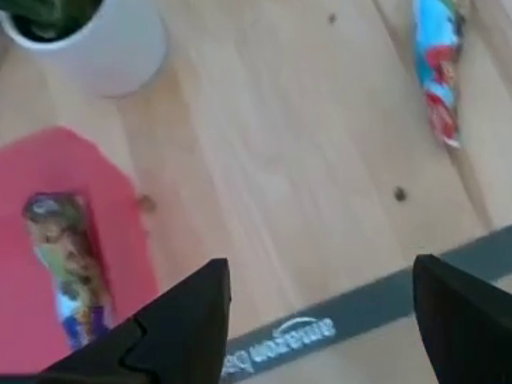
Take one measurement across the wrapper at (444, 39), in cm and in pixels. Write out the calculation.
Real size ≈ 2.5 cm
Endpoints: (415, 39), (461, 39)
Size in the image = 461 − 415 = 46 px
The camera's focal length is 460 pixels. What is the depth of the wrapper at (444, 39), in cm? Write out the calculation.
Distance from the camera = focal length × real size ÷ size in the image = 460 × 2.5 ÷ 46 = 25.0 cm
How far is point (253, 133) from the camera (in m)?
0.30
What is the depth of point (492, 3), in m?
0.28
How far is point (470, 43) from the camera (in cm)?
28.2
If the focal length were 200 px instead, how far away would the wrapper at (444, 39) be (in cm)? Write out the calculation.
Distance from the camera = focal length × real size ÷ size in the image = 200 × 2.5 ÷ 46 = 10.9 cm
